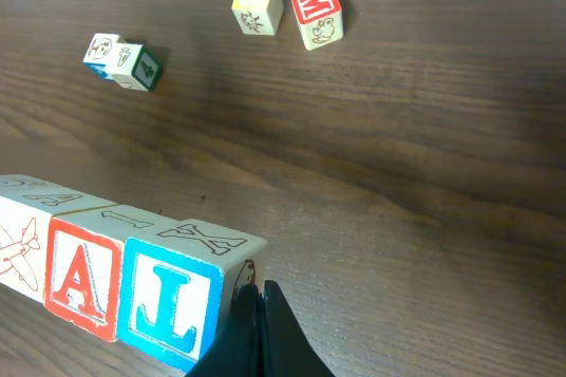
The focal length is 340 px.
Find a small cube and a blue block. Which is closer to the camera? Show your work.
Small cube: pixel (314, 16), depth ~ 24.1 cm
Blue block: pixel (171, 283), depth ~ 8.5 cm
Comparison: 8.5 < 24.1
Closer: blue block
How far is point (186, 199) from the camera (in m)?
0.27
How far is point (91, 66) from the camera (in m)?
0.30
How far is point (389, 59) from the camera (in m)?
0.25
